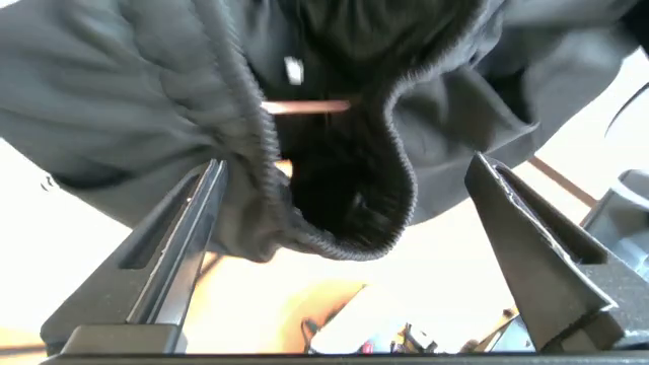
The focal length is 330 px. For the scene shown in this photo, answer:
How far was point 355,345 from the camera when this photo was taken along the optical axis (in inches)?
36.45

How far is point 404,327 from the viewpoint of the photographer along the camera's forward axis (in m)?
0.953

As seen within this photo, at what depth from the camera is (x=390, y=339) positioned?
36.94 inches

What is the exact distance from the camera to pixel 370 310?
971mm

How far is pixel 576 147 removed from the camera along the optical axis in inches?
50.26

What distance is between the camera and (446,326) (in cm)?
95.2

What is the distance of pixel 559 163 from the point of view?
138.9 centimetres

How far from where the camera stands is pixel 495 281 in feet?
4.242
